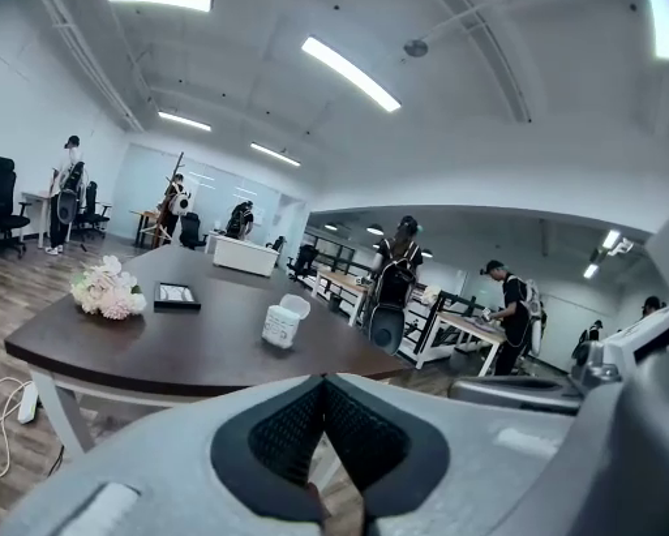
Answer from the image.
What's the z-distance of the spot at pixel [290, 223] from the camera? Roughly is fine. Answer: about 554 cm
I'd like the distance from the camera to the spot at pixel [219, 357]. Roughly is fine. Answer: about 29 cm
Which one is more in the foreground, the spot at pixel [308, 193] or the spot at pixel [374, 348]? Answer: the spot at pixel [374, 348]
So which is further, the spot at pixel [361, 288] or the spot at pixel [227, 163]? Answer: the spot at pixel [227, 163]
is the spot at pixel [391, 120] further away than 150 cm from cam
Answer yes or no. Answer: yes
